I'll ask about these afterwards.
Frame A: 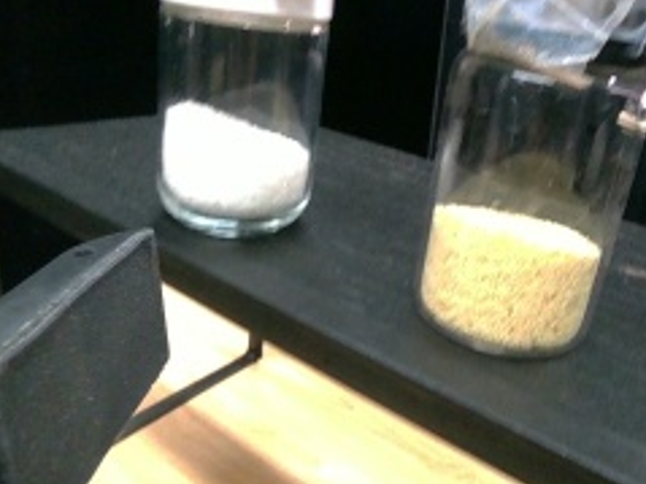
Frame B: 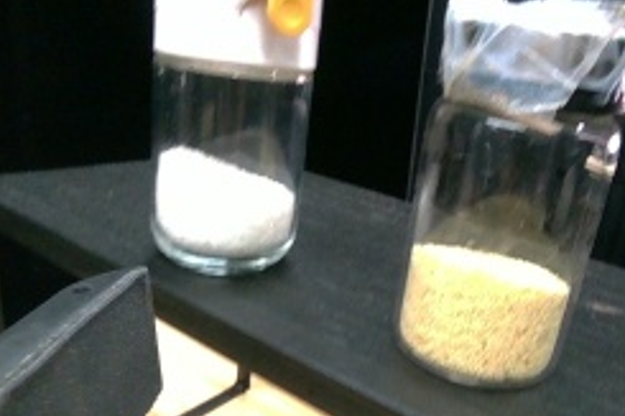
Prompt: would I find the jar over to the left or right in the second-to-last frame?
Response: right

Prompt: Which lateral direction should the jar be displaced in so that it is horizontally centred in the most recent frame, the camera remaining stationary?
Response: left

